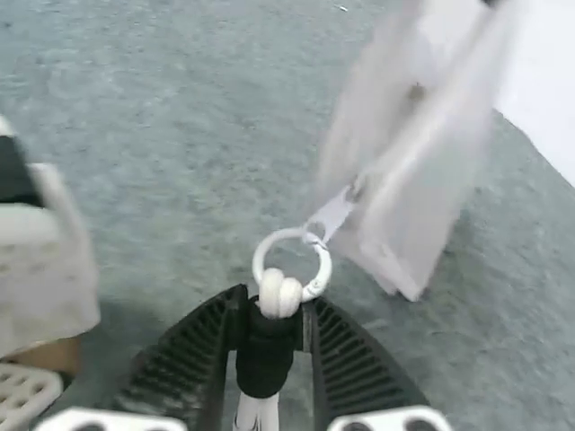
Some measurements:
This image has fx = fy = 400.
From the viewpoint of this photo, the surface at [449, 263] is 30.5 centimetres away.
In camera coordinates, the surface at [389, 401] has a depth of 8.2 centimetres.
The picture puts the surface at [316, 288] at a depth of 12.7 centimetres.
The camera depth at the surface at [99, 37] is 35.1 centimetres.
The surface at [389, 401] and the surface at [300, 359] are 16.7 centimetres apart.
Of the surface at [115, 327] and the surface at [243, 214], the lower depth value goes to the surface at [115, 327].
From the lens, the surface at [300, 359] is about 24.1 centimetres away.
